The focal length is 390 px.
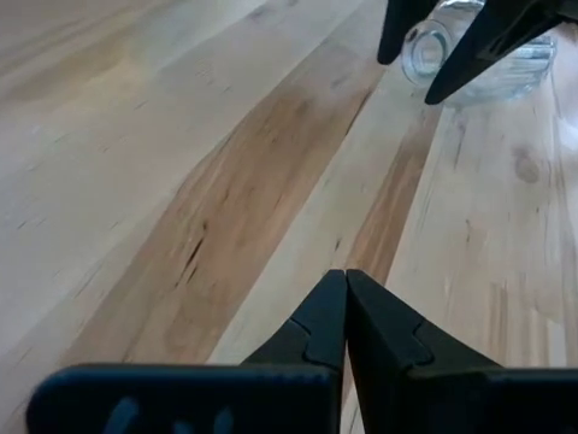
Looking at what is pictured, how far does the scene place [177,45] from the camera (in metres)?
0.20

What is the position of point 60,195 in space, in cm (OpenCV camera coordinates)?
(-7.4, -0.7, 13.1)

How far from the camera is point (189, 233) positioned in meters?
0.14

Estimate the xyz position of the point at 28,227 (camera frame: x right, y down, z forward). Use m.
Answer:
(-0.079, 0.003, 0.122)

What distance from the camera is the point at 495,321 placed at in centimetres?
16.0

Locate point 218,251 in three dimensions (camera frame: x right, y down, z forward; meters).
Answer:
(-0.024, 0.012, 0.138)

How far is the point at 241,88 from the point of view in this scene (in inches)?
7.56

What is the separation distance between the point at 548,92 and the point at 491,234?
0.708 feet

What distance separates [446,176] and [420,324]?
155 millimetres

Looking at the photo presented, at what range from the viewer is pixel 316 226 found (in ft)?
0.52

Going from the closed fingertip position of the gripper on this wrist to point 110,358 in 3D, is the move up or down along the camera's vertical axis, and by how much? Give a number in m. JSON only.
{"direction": "down", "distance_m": 0.019}

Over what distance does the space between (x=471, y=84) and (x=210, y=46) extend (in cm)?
16.3

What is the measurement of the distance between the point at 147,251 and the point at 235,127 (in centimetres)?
7.2

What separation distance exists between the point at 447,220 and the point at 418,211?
0.054 feet

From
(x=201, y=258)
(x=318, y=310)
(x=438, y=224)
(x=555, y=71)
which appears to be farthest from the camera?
(x=555, y=71)

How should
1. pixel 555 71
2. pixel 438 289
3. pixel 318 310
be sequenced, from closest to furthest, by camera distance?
pixel 318 310 < pixel 438 289 < pixel 555 71

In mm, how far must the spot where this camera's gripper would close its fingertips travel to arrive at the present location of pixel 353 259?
47

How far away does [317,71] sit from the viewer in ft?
0.73

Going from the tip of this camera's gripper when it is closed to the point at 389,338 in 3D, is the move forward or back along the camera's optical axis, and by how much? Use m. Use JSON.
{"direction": "back", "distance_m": 0.043}

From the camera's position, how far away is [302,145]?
183 mm

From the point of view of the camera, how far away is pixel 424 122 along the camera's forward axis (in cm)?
23.0

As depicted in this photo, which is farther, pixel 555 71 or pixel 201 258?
pixel 555 71

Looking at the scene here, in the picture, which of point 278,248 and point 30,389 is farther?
point 278,248

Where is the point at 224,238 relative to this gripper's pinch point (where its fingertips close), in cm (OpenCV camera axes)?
(-4.0, -1.3, 3.3)

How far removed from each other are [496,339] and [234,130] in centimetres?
14.2

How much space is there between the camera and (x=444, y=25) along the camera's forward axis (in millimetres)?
204

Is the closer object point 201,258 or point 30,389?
point 30,389
